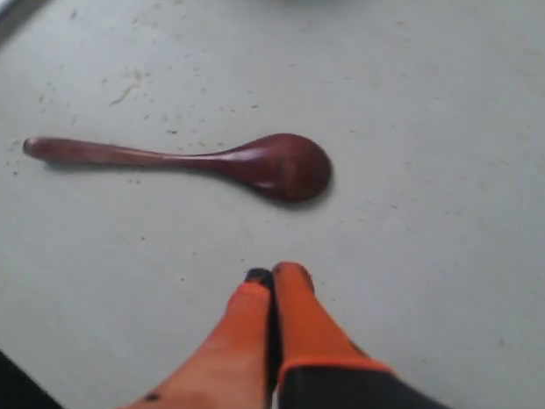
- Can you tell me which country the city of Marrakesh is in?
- Marrakesh is in Morocco.
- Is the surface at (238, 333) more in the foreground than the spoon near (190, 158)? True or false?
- True
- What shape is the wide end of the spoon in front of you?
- A rounded oval
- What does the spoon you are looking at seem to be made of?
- It seems to be made of polished or lacquered wood.
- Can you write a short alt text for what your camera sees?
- A dark reddish-brown spoon lies on a pale surface dotted with small specks, with orange gripper fingers in front of it.
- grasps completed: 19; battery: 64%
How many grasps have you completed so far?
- 19 grasps
